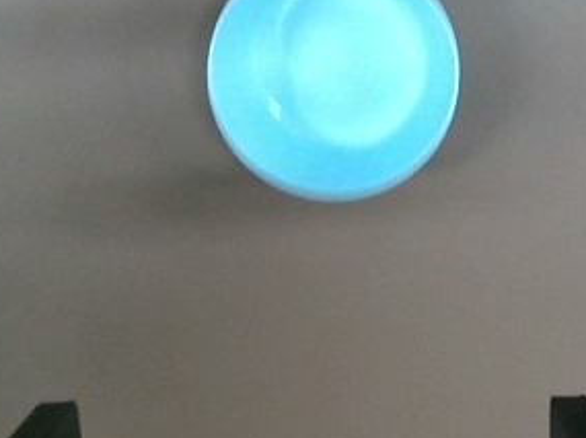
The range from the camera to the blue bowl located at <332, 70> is 0.42 meters.
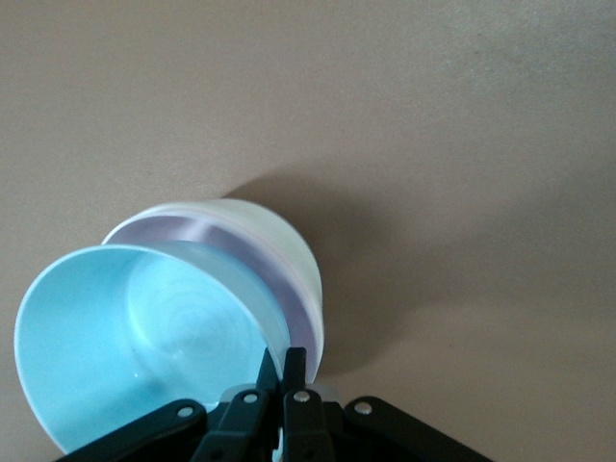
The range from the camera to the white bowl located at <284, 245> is 0.19 meters.
